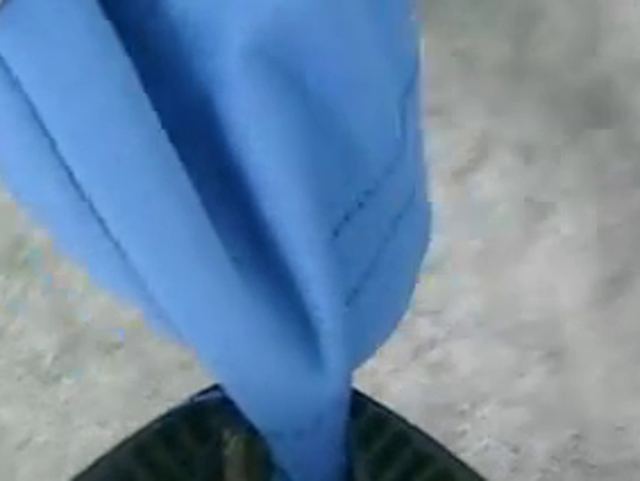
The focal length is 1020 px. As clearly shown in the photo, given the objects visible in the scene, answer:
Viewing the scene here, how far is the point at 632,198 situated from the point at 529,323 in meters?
0.038

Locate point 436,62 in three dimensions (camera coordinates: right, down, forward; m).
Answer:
(0.025, -0.039, 0.221)

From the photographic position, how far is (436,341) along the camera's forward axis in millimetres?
246

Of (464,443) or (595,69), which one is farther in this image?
(464,443)

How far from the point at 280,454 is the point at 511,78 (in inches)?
4.96

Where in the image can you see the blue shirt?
(184, 60)

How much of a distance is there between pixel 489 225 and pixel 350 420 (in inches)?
4.57

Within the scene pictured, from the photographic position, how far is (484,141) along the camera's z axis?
0.228 metres

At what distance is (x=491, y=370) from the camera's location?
250 mm

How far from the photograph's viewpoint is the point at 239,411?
124mm

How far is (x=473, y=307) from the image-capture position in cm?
24.4

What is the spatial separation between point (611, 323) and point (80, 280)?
0.127 m

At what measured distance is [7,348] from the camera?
24.5 cm

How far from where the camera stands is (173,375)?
248 millimetres

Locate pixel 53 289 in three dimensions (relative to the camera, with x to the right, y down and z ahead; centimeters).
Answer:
(-6.1, 1.1, 23.9)

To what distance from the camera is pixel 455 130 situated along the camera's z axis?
0.227 meters
